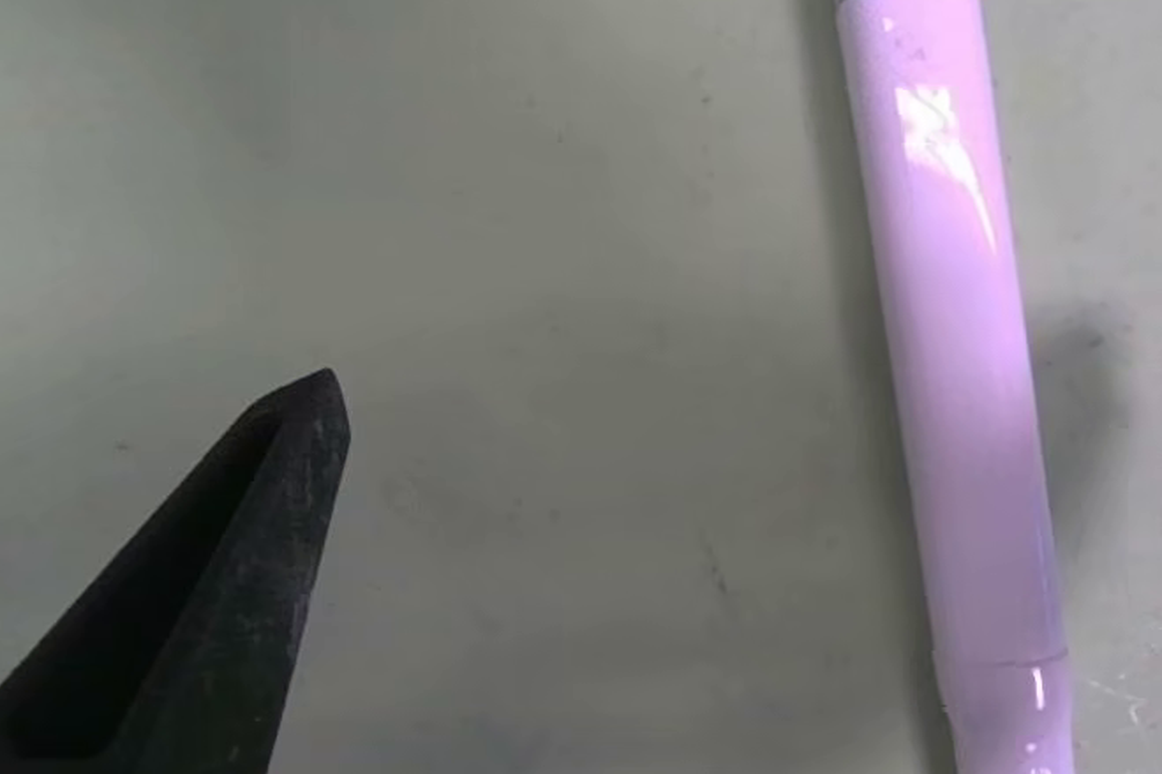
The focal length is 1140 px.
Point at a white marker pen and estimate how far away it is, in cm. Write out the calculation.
Position in the image: (961, 385)
Edge pixels: (894, 377), (1030, 357)
Span in pixels = √((1030 - 894)² + (377 - 357)²) = 137 px
Actual span ≈ 1.6 cm
Depth = focal length · actual span / span in pixels = 1140 · 1.6 / 137 = 13.3 cm
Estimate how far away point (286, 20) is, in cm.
14.4
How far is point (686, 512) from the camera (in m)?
0.149
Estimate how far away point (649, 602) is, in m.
0.151
